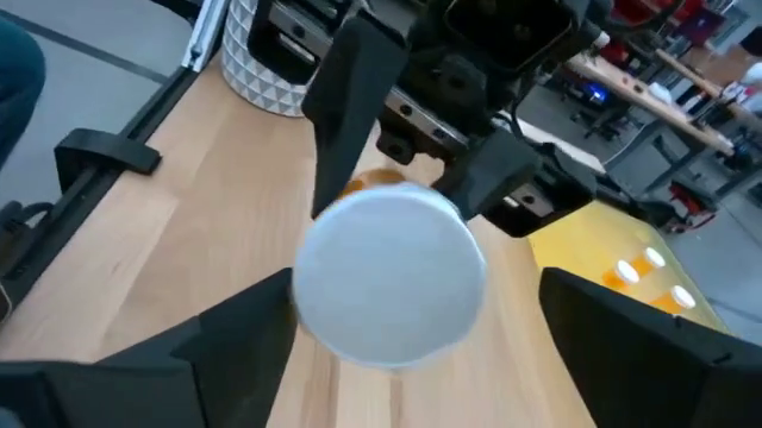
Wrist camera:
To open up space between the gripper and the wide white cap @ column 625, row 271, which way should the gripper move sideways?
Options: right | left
left
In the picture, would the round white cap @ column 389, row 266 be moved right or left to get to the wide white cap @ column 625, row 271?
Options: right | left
right
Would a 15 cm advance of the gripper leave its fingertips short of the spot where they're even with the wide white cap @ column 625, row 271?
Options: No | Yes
Yes
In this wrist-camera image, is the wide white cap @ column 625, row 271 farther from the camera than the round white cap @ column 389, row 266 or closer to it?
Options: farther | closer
farther
